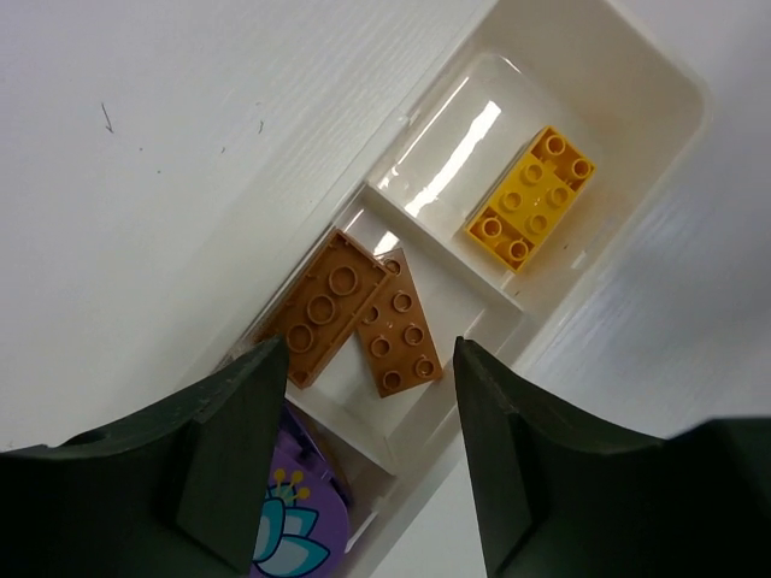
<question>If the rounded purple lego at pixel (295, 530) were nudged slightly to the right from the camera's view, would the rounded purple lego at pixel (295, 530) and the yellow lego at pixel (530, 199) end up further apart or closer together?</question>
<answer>closer together</answer>
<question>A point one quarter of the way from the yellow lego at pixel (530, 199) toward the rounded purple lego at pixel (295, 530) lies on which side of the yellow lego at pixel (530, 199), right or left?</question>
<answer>left</answer>
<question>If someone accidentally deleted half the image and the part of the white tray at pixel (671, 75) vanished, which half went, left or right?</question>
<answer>right</answer>
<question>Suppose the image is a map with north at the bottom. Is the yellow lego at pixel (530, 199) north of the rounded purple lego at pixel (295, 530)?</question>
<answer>no</answer>
